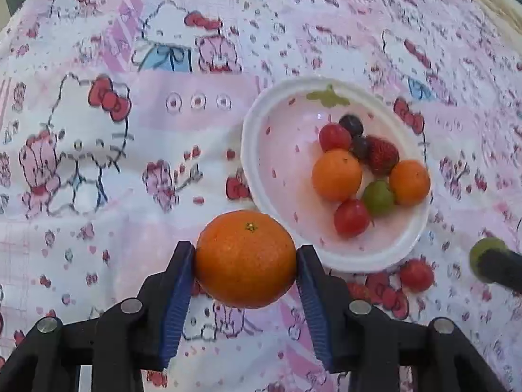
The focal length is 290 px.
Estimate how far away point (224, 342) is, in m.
0.18
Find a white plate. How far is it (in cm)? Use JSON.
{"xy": [266, 177], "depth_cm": 24.9}
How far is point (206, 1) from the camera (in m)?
0.33
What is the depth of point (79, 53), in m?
0.23
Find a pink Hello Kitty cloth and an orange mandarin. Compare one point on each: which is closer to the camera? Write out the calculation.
Pink Hello Kitty cloth: at (100, 111), depth: about 22.0 cm
Orange mandarin: at (245, 258), depth: about 10.3 cm
Depths: 10.3 < 22.0
Closer to the camera: orange mandarin
